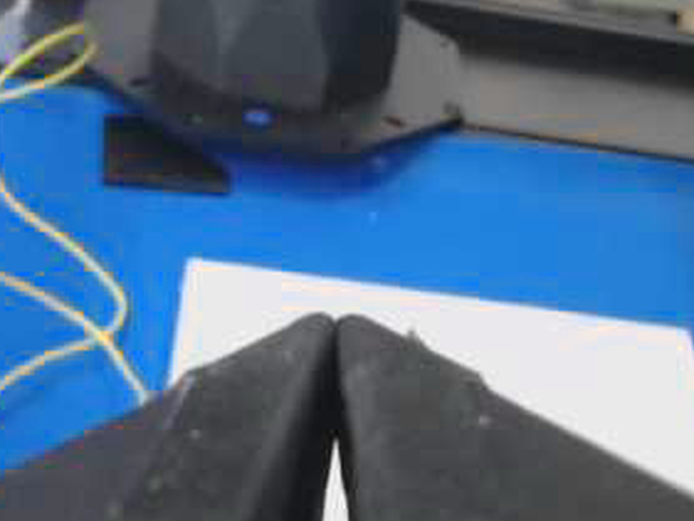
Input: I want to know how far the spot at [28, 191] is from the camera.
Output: 0.723 m
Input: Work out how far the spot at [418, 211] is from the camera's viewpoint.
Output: 0.774 m
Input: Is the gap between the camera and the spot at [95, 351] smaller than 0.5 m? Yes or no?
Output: no
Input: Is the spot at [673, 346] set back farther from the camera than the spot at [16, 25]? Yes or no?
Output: no
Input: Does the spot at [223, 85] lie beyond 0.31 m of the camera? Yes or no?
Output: yes
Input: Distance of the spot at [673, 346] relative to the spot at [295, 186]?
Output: 0.195 m
